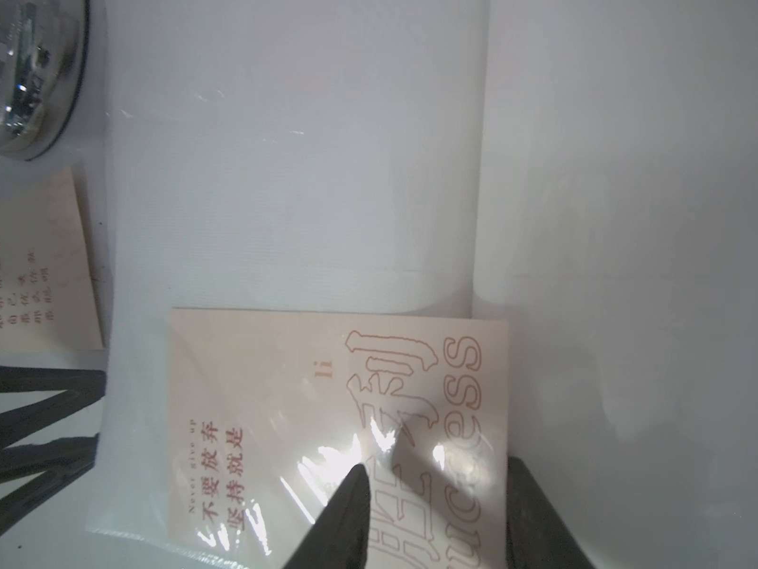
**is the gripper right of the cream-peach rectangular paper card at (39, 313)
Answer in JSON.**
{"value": true}

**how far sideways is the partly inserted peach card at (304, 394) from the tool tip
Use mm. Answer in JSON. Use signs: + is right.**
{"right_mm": -44}

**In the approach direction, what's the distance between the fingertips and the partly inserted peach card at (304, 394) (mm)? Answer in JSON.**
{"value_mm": 35}

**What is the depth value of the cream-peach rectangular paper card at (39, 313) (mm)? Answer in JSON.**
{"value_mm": 214}

